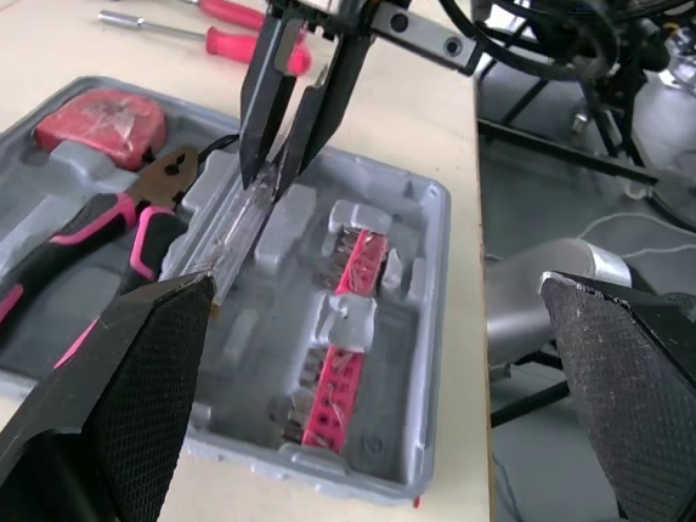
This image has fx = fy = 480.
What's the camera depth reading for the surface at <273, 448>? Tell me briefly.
18.1 cm.
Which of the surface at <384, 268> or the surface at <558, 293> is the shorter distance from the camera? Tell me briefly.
The surface at <558, 293> is nearer.
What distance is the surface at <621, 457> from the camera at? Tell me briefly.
About 7.6 cm from the camera.
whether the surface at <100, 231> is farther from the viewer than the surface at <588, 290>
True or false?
True
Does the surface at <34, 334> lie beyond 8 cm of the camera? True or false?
True
